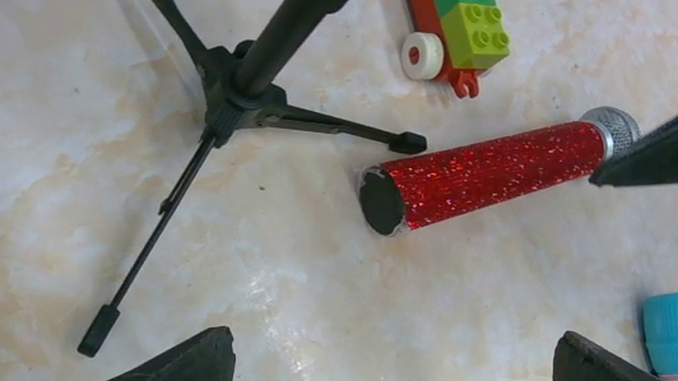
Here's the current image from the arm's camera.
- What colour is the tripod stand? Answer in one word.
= Black
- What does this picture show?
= A microphone, a black tripod stand, some toy building bricks with a wheel and part of a blue object are on a pale, mottled surface, with dark gripper tips at the edges.
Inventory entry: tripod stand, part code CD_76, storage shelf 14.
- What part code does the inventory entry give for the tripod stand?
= The part code for the tripod stand is CD_76.
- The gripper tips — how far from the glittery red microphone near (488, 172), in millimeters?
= 202
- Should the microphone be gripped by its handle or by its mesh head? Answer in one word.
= Handle
